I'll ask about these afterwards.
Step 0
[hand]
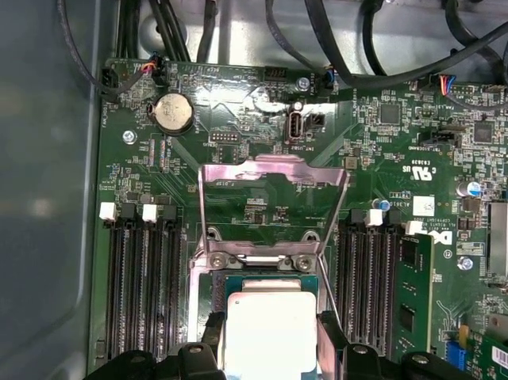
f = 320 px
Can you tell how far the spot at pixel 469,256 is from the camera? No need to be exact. 7 in.
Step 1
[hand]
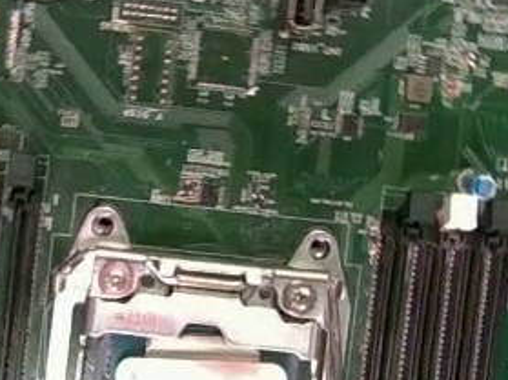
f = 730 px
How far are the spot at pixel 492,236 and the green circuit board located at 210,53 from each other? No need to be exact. 3 in.
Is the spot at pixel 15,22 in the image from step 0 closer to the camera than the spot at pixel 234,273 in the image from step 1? Yes.
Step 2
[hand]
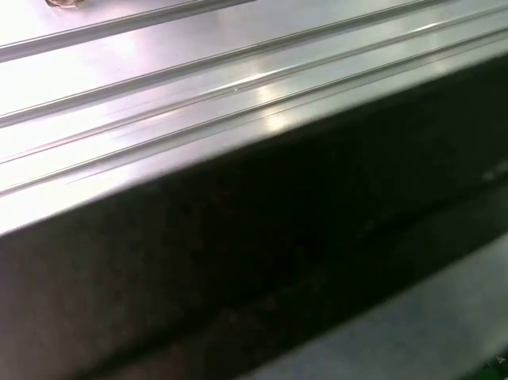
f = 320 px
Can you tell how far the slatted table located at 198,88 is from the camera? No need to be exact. 8 in.
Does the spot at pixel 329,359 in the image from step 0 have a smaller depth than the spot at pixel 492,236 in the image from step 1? Yes.
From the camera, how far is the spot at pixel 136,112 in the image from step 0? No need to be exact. 7 in.
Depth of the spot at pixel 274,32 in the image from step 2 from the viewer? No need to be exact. 8 in.
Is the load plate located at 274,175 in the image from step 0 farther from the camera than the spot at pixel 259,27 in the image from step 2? No.
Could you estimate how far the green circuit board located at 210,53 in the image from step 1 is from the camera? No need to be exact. 7 in.
